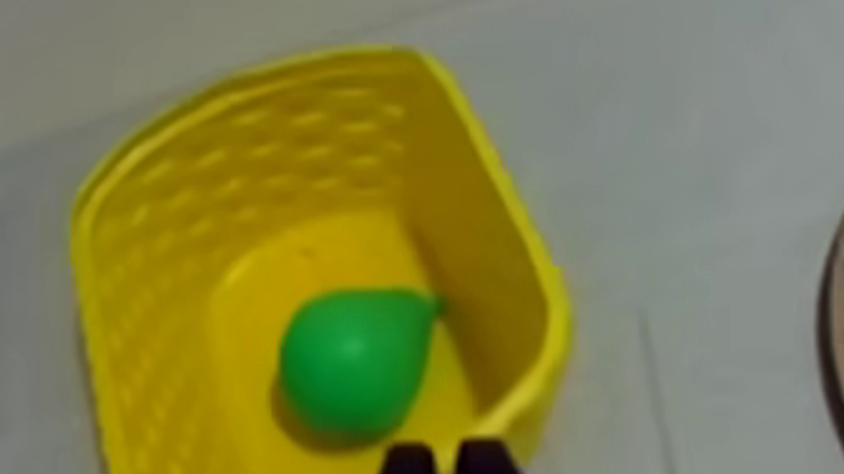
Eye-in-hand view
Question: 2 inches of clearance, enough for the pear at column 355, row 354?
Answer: nope

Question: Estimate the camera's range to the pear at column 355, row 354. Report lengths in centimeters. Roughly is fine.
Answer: Looks like 44 centimeters.

